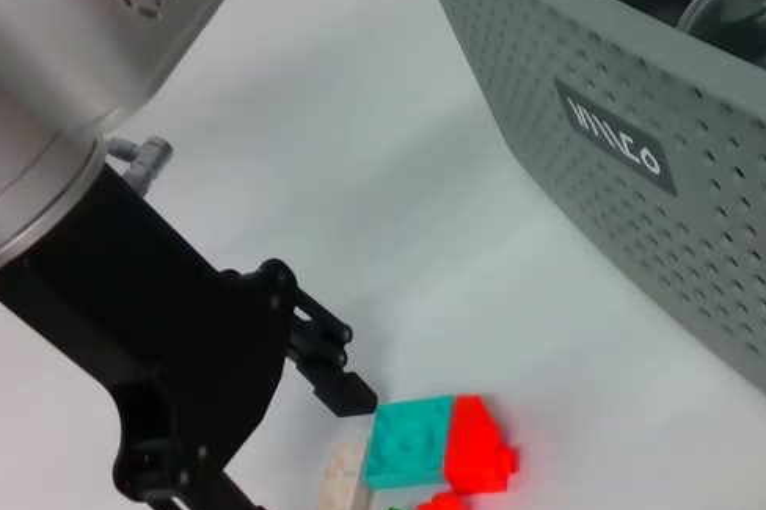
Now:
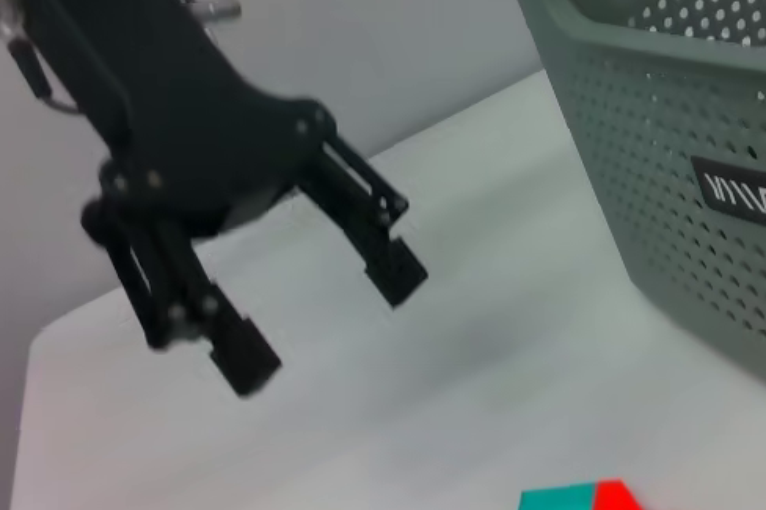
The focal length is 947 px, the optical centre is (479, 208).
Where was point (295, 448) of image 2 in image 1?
hidden
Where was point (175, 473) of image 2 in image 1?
[40, 342]
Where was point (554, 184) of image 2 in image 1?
[439, 8]
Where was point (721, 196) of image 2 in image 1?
[584, 124]
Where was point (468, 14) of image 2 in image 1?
out of view
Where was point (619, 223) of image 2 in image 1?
[491, 99]
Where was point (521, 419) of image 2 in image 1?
[390, 305]
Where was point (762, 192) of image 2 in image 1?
[622, 136]
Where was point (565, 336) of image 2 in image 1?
[440, 207]
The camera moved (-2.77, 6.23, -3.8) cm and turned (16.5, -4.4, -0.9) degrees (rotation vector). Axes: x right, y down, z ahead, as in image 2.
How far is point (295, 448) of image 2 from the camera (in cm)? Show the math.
In image 1: hidden, so can't triangulate
Depth ≈ 46.8 cm
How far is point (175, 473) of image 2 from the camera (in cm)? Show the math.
In image 1: (40, 342)
Lens distortion: small
Corrected for the turn = (40, 342) rotated by (-16.5, 4.4, 0.9) degrees = (89, 624)
Shift in y = 624 − 473 = 151 px
Pixels from centre = 624 − 208 = 416 px
Depth = (focal length × move down − pixels from centre × move ahead) / shift = (947 × 6.23 − 416 × (-3.8)) / 151 = (5899.81 − (-1580.8)) / 151 = 7480.61 / 151 = 49.5 cm
